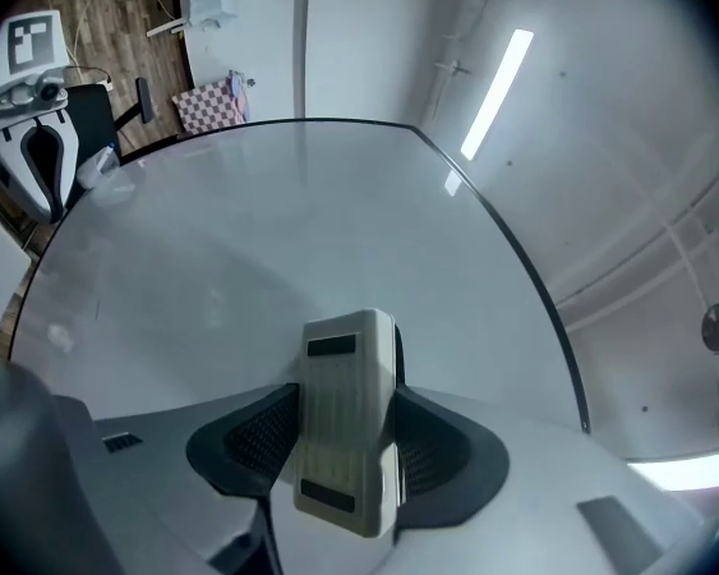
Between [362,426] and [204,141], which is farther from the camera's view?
[204,141]

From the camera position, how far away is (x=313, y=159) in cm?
24.9

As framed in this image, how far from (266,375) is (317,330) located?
5.1 cm

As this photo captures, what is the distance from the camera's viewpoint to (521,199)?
1.408 meters

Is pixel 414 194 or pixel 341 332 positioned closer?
pixel 341 332

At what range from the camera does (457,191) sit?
0.864ft

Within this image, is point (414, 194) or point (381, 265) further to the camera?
point (414, 194)

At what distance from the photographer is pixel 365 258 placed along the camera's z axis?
0.559ft

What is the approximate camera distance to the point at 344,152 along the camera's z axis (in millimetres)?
271

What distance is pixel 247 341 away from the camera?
0.120 m

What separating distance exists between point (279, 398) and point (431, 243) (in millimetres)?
188

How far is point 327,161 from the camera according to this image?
248mm

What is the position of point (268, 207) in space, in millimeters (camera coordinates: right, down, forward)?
(-96, -85, 185)

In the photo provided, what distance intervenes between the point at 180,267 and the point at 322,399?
6.61 inches

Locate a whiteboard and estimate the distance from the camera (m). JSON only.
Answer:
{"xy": [266, 243], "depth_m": 0.162}

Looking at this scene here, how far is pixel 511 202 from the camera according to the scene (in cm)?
151.4

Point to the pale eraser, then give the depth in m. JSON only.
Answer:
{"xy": [345, 382], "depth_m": 0.090}

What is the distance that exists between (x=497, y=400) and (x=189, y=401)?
0.231 metres

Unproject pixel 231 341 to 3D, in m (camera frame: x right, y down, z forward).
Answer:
(-0.090, 0.038, 0.118)
